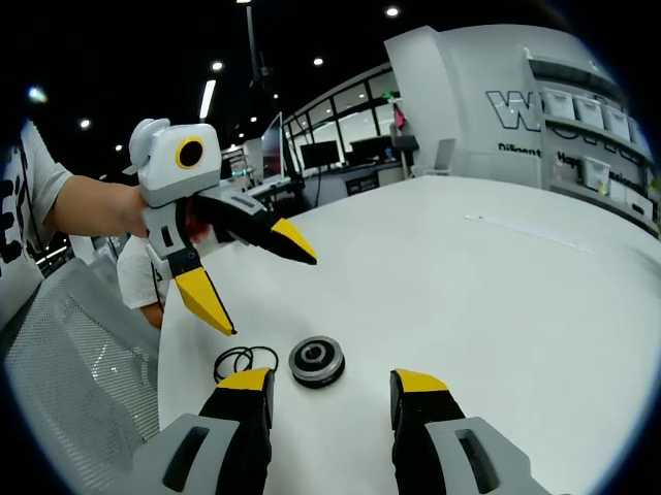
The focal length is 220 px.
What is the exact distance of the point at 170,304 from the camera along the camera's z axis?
31.1 cm

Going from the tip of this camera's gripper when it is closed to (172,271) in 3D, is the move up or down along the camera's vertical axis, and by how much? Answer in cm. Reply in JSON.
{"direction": "up", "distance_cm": 5.6}

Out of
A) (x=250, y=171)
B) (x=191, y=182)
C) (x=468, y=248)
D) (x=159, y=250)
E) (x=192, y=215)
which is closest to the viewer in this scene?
(x=159, y=250)

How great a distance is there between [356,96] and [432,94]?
180.4cm

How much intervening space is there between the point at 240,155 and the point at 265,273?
4694 mm

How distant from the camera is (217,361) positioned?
0.595 feet

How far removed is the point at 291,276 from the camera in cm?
31.1

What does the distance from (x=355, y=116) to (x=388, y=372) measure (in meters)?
3.994

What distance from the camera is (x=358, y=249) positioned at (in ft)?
1.145

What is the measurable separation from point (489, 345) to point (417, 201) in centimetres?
48.9

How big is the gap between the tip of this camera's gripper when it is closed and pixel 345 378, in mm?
36

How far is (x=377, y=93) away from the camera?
260.1cm

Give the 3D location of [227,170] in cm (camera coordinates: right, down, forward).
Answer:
(-163.5, -144.5, 291.9)

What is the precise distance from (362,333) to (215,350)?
15.7 cm

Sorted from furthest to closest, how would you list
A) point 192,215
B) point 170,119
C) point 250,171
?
point 250,171 > point 170,119 > point 192,215

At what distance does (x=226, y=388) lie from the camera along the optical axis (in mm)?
78

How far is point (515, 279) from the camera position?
191 mm

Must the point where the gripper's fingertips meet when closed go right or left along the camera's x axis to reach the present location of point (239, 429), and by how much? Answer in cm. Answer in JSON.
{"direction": "left", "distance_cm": 3.6}

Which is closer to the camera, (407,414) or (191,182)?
(407,414)

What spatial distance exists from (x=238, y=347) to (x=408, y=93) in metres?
2.683

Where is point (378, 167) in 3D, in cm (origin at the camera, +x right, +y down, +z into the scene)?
(47.3, -97.9, 205.5)

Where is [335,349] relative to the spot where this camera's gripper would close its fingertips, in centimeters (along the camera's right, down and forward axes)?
(-0.2, 0.3, 2.9)

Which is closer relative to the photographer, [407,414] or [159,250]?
[407,414]

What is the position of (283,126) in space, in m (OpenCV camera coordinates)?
(-0.159, -0.446, 0.599)

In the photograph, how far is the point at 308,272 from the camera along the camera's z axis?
314 millimetres

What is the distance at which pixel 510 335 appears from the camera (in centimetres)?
13.4

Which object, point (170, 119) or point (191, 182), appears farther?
point (170, 119)
